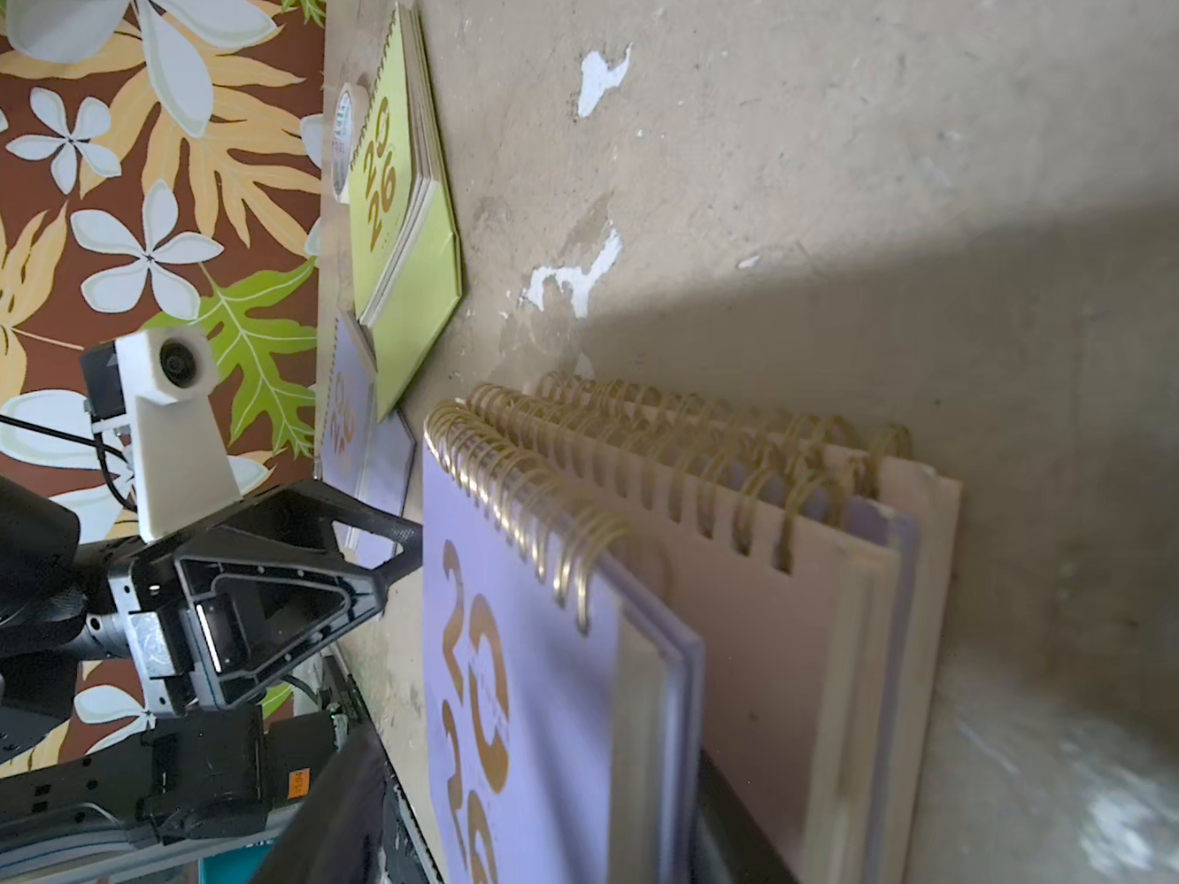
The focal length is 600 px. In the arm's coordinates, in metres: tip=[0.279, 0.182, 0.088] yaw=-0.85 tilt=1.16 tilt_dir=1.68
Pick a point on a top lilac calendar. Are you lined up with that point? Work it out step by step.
Top lilac calendar: pixel (511, 687)
Going straight down, the gripper lands at: (546, 750)
Offset right in the image: about -0.019 m
Offset up in the image: about 0.004 m
Image right, in the arm's axes = (cos(yaw), sin(yaw)) = (cos(-0.85), sin(-0.85)) = (0.660, -0.751)
Image up, in the arm's axes = (-sin(yaw), cos(yaw)) = (0.751, 0.660)
Move = offset right * image right + offset up * image up = -0.019 * (0.660, -0.751) + 0.004 * (0.751, 0.660) = (-0.010, 0.017) m
New position = tip + move = (0.279, 0.182) + (-0.010, 0.017) = (0.269, 0.199) m
Distance to move = sqrt((-0.010)^2 + 0.017^2) = 0.01972 m
Lined up (within 0.02 m)? 0.01972 < 0.02, so yes
